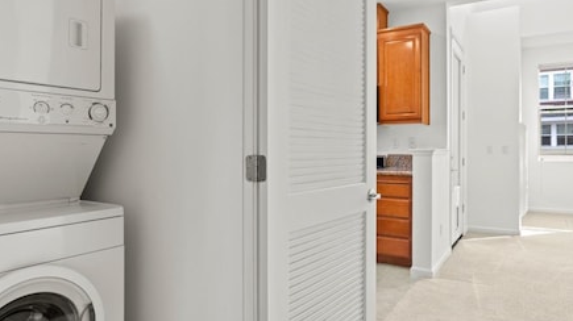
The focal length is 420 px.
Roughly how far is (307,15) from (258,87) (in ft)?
1.26

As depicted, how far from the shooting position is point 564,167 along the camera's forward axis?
6.56 metres

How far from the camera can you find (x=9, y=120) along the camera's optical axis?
1430 millimetres

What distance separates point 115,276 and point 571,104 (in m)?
7.37

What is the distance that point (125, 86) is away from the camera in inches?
71.2

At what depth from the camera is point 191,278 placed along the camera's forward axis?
156cm

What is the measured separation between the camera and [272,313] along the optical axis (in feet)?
4.45

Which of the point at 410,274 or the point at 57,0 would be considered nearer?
the point at 57,0

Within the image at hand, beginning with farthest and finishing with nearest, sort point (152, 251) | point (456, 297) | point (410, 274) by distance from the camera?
point (410, 274) → point (456, 297) → point (152, 251)

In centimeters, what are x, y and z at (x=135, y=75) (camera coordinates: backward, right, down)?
(-177, -62, -35)

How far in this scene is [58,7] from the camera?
152cm

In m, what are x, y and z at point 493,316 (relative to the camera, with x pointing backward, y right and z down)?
(-2.61, 1.33, 1.00)

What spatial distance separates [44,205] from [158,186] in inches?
17.2

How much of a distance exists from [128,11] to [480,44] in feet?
15.6

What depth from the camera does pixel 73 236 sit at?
1488mm

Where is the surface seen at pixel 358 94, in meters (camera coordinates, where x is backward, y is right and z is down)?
(-1.91, 0.33, -0.30)

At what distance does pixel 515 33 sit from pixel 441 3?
59.8 inches

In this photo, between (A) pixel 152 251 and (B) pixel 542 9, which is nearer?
(A) pixel 152 251

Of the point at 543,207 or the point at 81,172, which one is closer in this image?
the point at 81,172

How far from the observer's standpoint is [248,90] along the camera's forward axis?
139 cm

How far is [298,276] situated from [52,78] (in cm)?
110

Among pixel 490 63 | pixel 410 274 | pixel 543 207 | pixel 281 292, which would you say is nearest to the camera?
pixel 281 292

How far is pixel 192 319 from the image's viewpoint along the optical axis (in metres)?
1.55
